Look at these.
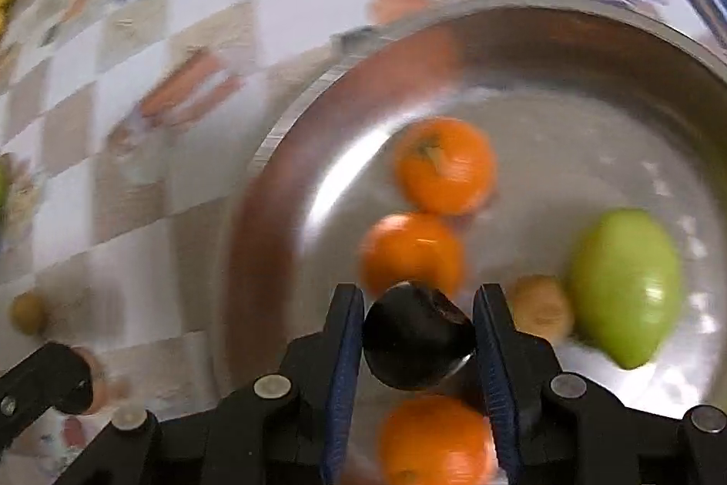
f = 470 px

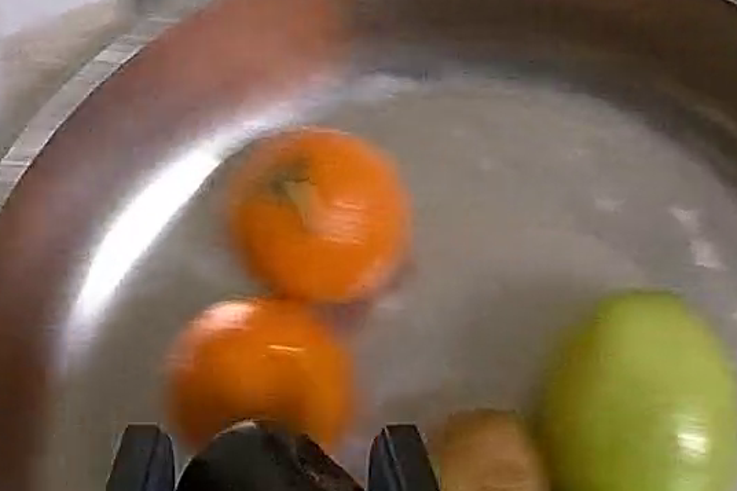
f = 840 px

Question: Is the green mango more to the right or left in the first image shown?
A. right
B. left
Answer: A

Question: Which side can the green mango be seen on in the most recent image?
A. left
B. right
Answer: B

